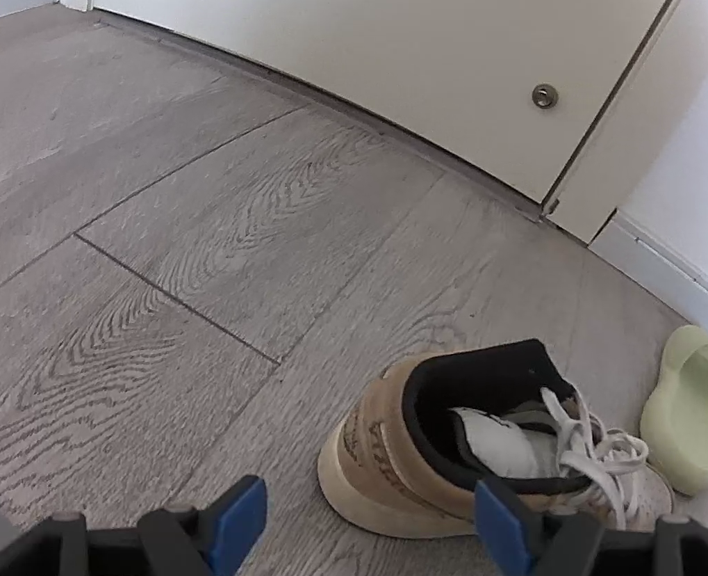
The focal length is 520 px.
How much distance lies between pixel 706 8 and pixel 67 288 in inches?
24.95

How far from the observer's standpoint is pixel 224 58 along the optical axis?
673 millimetres

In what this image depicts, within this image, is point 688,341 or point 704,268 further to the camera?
point 704,268

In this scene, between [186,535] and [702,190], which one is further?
[702,190]

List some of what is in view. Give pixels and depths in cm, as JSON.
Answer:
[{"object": "pale green slide", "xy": [695, 405], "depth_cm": 41.0}, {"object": "grey wood floor", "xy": [87, 224], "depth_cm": 36.9}]

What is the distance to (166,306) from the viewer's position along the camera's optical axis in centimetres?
33.3

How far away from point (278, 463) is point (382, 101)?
0.485 meters

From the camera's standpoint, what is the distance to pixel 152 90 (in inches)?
21.82

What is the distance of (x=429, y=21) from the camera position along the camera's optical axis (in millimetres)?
544

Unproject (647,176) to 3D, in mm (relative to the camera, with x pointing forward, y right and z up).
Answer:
(530, 338, 141)

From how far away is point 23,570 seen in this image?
0.066m

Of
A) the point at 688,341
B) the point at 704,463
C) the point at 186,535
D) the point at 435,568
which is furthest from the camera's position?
the point at 688,341

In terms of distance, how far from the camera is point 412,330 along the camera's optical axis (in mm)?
392

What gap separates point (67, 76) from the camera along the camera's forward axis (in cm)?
53.2

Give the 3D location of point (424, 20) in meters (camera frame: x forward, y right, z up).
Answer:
(0.546, 0.078, 0.314)

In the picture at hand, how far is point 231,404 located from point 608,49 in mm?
508

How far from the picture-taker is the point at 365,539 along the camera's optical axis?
259 millimetres

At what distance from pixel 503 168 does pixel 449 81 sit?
0.122m
